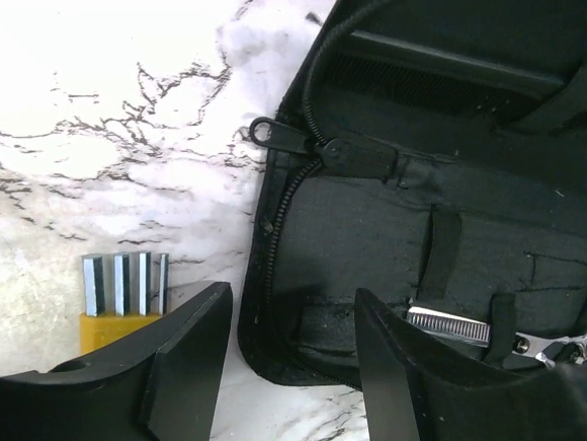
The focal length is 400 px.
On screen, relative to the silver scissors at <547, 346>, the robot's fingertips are higher.
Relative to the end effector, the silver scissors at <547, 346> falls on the right.
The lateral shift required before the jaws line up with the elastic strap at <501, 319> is 105 millimeters right.
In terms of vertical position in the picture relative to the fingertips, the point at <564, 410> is further down.
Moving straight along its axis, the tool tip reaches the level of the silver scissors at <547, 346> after 15 millimeters.
